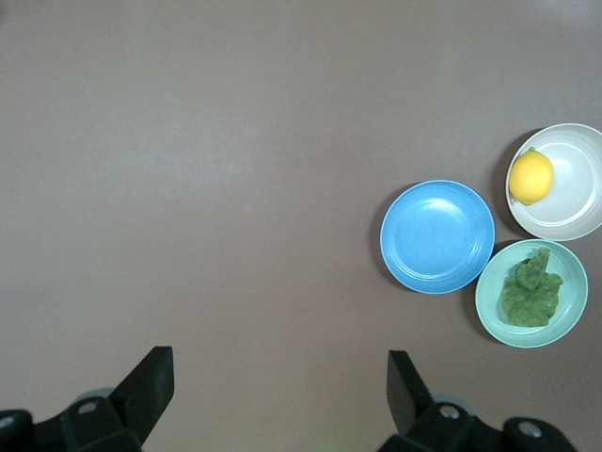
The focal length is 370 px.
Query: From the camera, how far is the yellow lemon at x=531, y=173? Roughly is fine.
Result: 577 millimetres
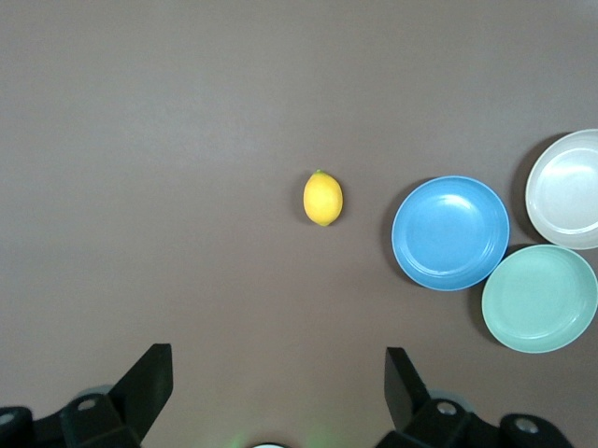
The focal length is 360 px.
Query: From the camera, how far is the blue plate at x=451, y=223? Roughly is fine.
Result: 625 millimetres
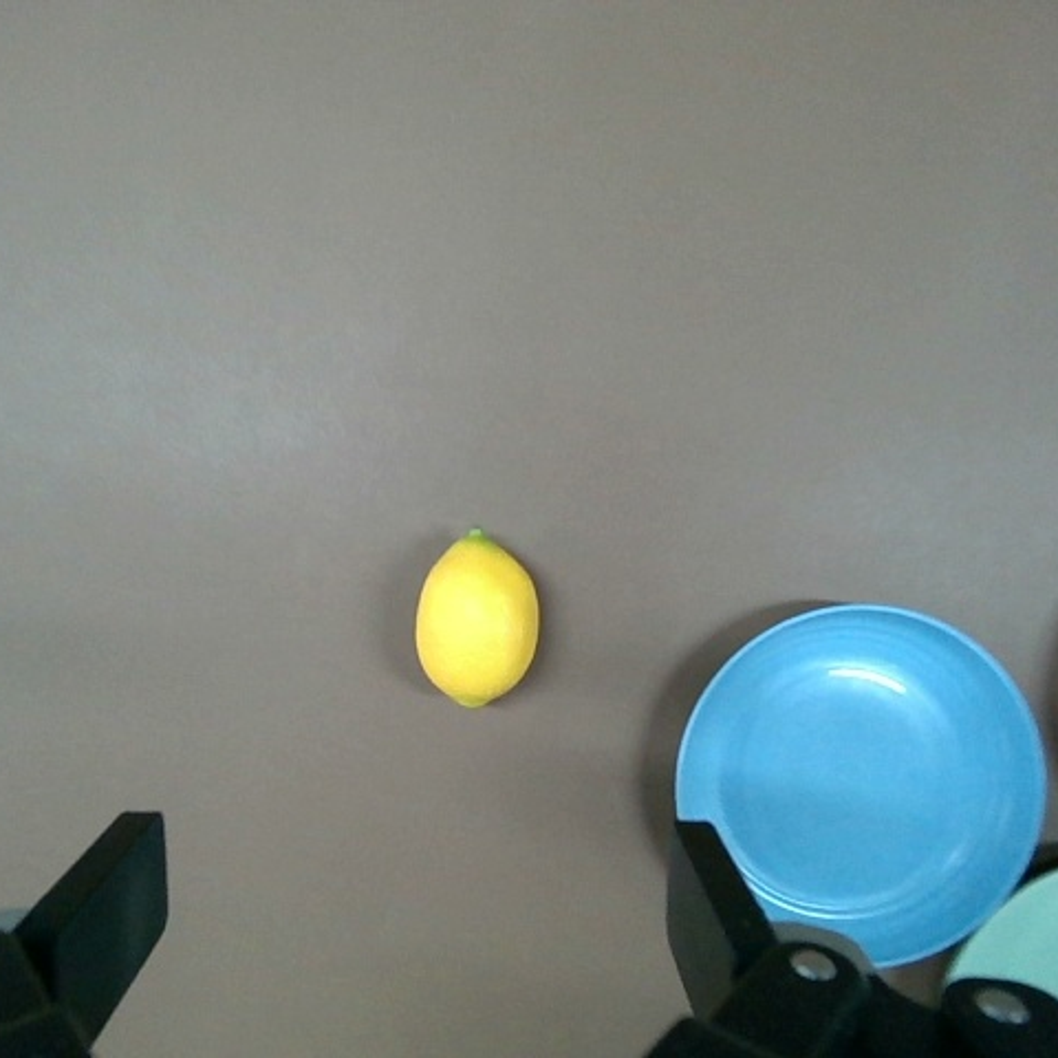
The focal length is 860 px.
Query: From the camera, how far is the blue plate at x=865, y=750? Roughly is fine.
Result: 473 millimetres
